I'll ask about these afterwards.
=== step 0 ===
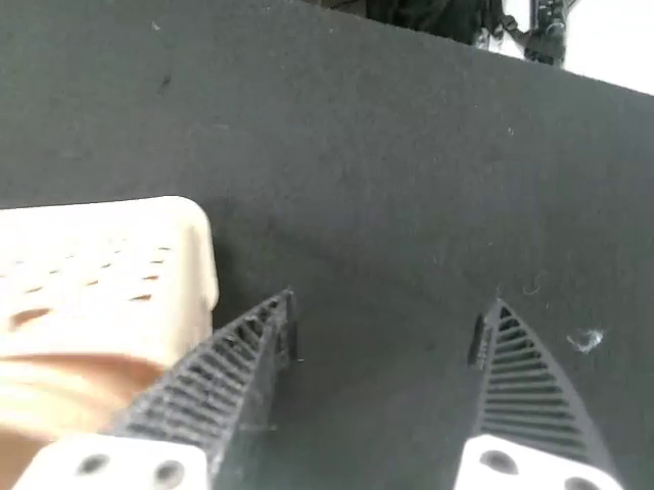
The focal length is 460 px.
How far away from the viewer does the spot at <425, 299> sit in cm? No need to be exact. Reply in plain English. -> The z-distance from the camera to the spot at <425, 299> is 27cm.
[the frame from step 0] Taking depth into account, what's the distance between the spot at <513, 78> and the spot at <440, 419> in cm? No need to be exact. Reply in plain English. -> The segment joining the spot at <513, 78> and the spot at <440, 419> has a length of 22cm.
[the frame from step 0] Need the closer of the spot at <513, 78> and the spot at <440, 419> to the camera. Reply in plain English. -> Between the spot at <440, 419> and the spot at <513, 78>, the nearer to the camera turns out to be the spot at <440, 419>.
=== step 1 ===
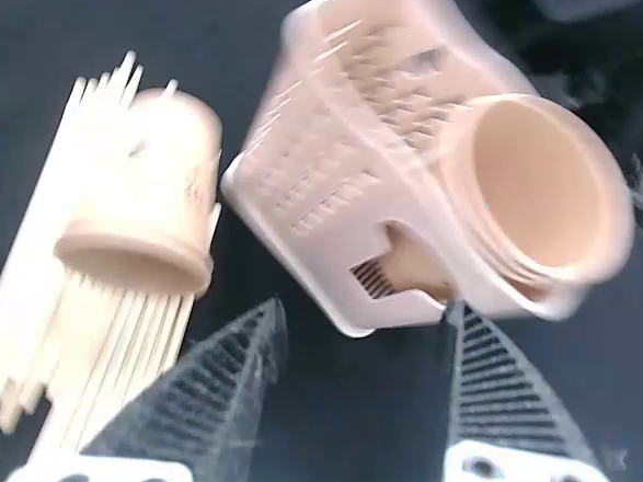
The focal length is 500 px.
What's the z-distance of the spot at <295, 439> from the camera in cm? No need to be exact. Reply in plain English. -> The spot at <295, 439> is at a depth of 29cm.
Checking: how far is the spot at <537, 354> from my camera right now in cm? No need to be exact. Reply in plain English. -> The spot at <537, 354> lies at roughly 38cm from the camera.
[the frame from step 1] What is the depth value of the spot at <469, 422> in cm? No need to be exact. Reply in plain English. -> The range from the camera to the spot at <469, 422> is 9cm.
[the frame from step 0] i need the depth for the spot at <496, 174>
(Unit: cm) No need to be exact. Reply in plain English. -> Relative to the camera, the spot at <496, 174> sits at a depth of 29cm.
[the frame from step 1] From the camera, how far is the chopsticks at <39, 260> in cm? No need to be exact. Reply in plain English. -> From where the picture was taken, the chopsticks at <39, 260> is about 26cm away.
